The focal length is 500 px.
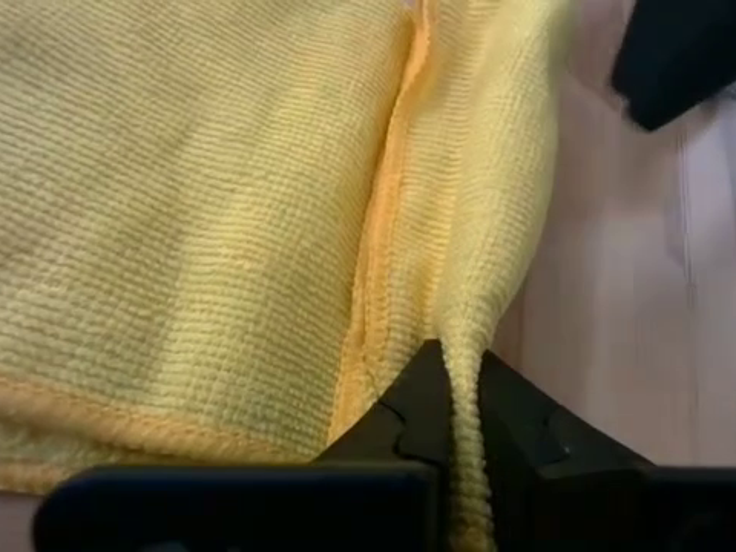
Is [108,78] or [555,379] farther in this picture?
[555,379]

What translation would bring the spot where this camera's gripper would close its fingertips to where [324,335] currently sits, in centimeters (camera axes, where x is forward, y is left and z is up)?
(-0.4, 3.0, 0.8)

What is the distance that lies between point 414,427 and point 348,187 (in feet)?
0.221

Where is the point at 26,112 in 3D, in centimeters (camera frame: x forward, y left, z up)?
(9.5, 6.1, 2.9)

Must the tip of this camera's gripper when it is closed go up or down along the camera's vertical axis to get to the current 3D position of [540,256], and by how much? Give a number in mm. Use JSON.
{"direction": "up", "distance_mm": 25}

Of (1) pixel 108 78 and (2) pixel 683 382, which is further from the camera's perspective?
(2) pixel 683 382

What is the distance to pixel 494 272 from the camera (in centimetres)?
10.4

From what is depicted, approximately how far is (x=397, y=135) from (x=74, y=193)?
75 mm

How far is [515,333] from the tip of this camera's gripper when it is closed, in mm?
24

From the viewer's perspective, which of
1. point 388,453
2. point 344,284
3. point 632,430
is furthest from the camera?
point 632,430

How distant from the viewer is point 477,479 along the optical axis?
0.256 feet

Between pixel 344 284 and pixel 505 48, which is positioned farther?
pixel 505 48

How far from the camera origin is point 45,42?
3.96 inches

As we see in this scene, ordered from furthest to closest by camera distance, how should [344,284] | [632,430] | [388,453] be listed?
[632,430] > [344,284] > [388,453]

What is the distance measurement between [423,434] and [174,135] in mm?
82

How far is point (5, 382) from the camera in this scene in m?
0.078

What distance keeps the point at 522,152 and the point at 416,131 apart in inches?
1.14

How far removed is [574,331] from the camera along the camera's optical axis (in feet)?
0.438

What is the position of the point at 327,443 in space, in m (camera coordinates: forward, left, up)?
(0.096, 0.008, -0.032)

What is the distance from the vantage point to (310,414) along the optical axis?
0.097m

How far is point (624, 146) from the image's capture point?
6.94 inches

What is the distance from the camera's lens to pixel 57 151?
0.096 m

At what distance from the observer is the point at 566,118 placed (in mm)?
165

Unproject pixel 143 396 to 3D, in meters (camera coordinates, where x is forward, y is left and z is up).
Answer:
(0.087, 0.038, -0.020)

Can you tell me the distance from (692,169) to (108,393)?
8.59 inches

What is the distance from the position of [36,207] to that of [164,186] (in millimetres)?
22

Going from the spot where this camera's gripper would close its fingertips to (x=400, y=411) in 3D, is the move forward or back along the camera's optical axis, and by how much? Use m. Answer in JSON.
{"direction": "back", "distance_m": 0.036}
